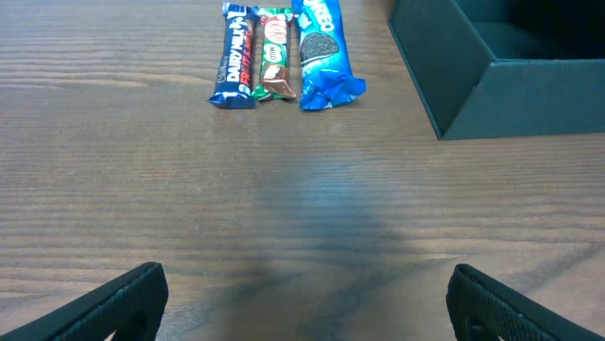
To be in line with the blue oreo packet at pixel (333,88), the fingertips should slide 24 mm right.
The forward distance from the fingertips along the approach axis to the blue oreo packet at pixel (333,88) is 189 mm.
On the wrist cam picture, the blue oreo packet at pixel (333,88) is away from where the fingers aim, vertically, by 21 mm up.
